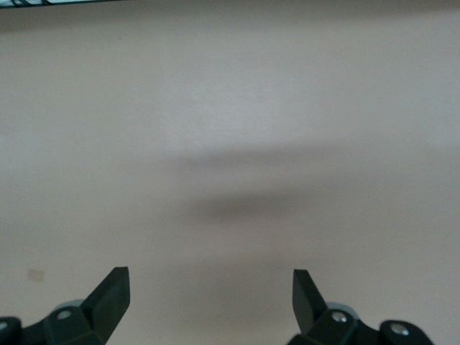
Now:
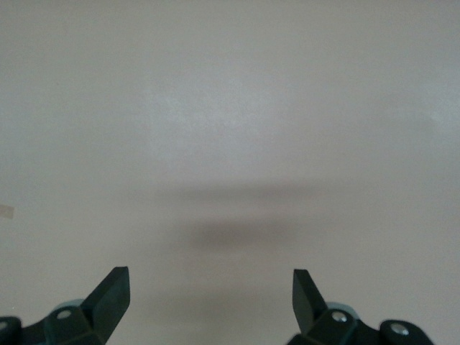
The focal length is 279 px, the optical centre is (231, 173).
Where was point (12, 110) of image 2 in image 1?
[32, 173]
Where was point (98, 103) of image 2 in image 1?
[119, 160]
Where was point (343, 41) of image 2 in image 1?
[385, 74]
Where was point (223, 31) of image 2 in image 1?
[251, 73]
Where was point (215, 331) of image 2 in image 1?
out of view
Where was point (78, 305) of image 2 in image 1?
on the gripper
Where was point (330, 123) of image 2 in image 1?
[372, 166]
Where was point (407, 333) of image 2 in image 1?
on the gripper
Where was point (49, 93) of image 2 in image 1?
[68, 152]
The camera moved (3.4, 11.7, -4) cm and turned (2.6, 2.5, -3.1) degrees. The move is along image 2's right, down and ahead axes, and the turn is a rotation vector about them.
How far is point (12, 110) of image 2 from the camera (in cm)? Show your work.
Same point in image 1: (32, 173)
Lens distortion: small
Corrected for the turn = (32, 173) rotated by (-2.6, -2.5, 3.1) degrees = (13, 174)
Disparity in y = 174 − 110 = 64 px
Pixels from centre = 174 − 173 = 1 px
Depth = (focal length × move down − pixels from centre × move ahead) ÷ disparity = (279 × 11.7 − 1 × (-4)) ÷ 64 = (3264.3 − (-4)) ÷ 64 = 3268.3 ÷ 64 = 51.1 cm
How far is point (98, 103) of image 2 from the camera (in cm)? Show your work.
Same point in image 1: (119, 160)
Lens distortion: small
Corrected for the turn = (119, 160) rotated by (-2.6, -2.5, 3.1) degrees = (105, 166)
Disparity in y = 166 − 103 = 63 px
Pixels from centre = 166 − 173 = -7 px
Depth = (focal length × move down − pixels from centre × move ahead) ÷ disparity = (279 × 11.7 − (-7) × (-4)) ÷ 63 = (3264.3 − 28) ÷ 63 = 3236.3 ÷ 63 = 51.4 cm
